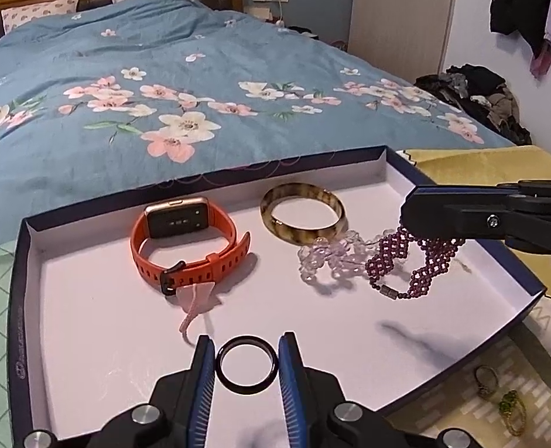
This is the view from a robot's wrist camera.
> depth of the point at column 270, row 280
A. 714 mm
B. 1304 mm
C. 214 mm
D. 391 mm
C.
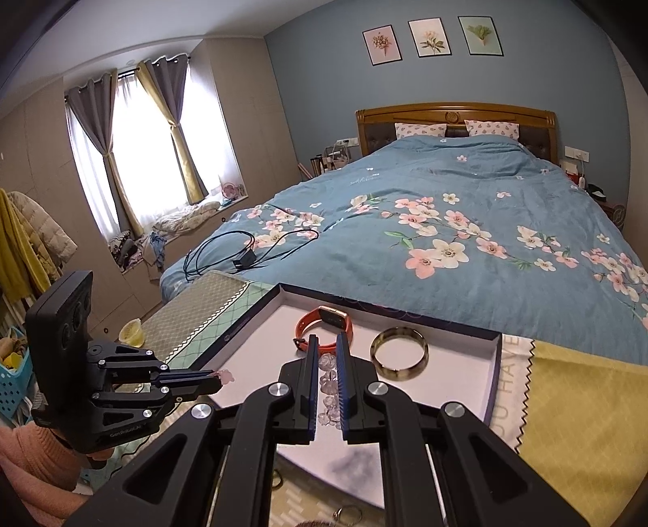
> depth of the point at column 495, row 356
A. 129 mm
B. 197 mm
B.
